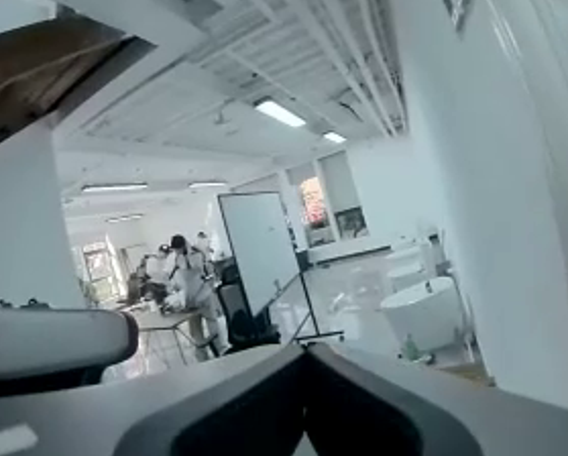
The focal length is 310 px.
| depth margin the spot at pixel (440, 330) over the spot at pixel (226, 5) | 0.90m |
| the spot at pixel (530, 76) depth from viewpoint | 0.29m |
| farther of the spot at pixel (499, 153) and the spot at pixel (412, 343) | The spot at pixel (412, 343) |
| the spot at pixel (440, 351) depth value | 2.23m |
